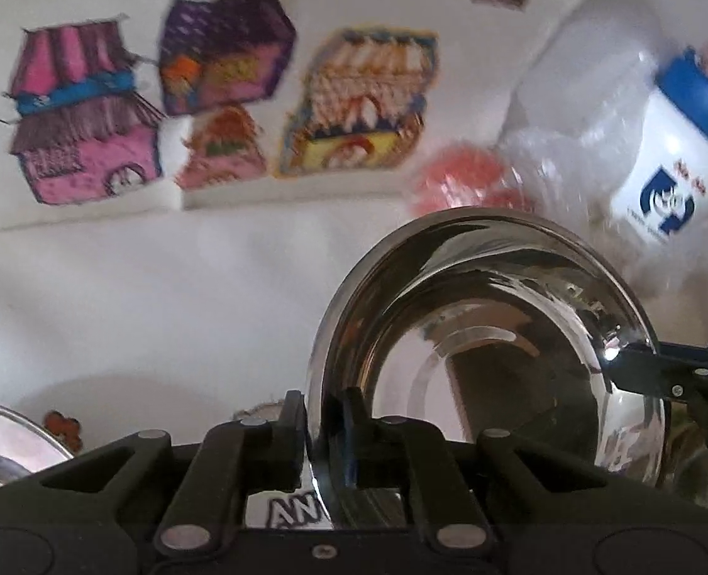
[request] Please tell me the depth of the spot at pixel 222,449 as seen from the camera.
a) 0.346 m
b) 0.085 m
c) 0.172 m
[reply] b)
[request] please estimate depth for the spot at pixel 231,283
a) 0.246 m
b) 0.128 m
c) 0.473 m
[reply] a)
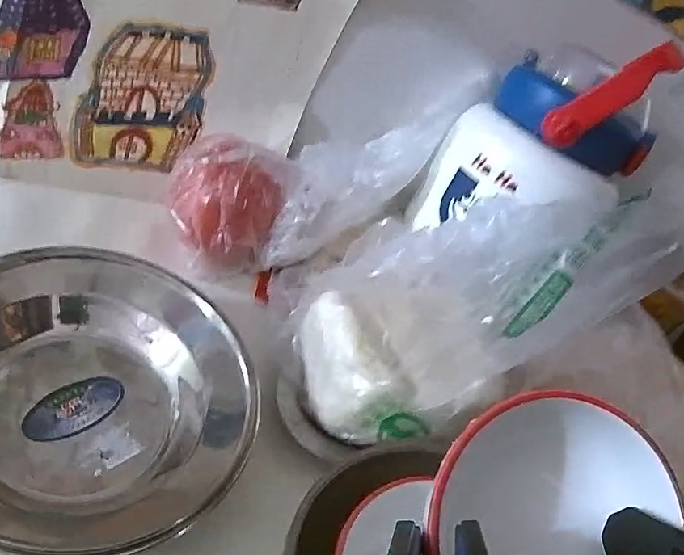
[request] Please tell me the depth of the spot at pixel 280,142 as seen from the camera.
a) 0.394 m
b) 0.202 m
[reply] a)
[request] please estimate depth for the spot at pixel 377,62
a) 0.543 m
b) 0.371 m
c) 0.254 m
d) 0.174 m
[reply] b)
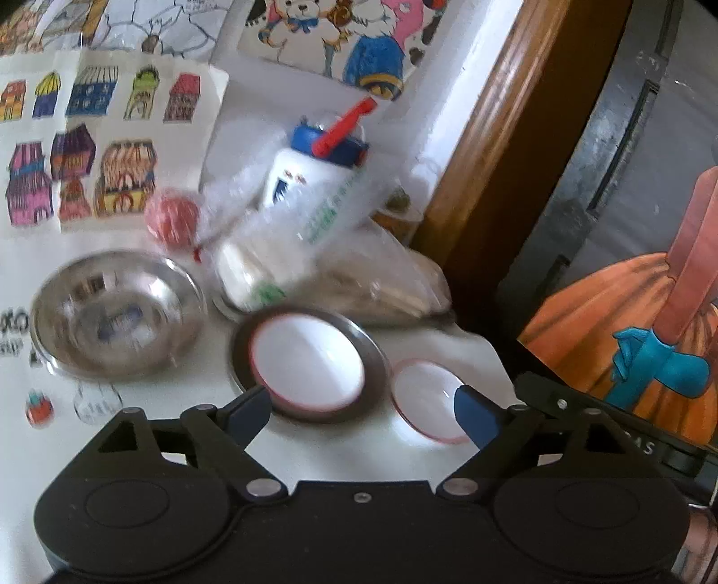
[request] Please tell me the depth of the spot at pixel 315,369 as seen from the camera.
a) 0.145 m
b) 0.080 m
c) 0.262 m
[reply] c)
[request] please estimate depth for the spot at pixel 383,286
a) 0.201 m
b) 0.366 m
c) 0.669 m
[reply] b)
